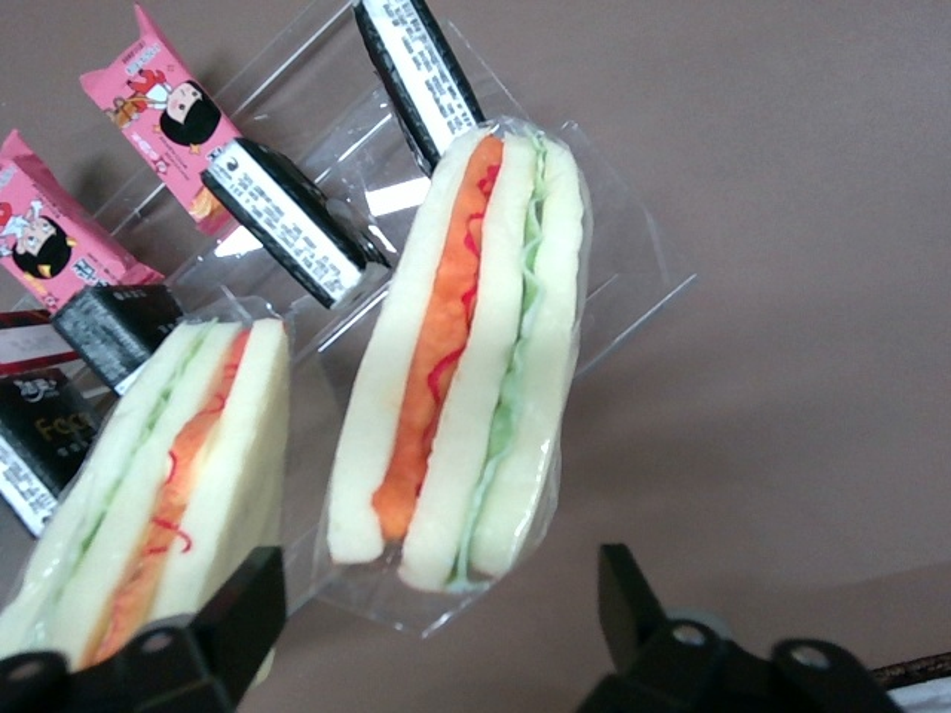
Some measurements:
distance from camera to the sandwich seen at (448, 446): 13 cm
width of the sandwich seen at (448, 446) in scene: 5 cm
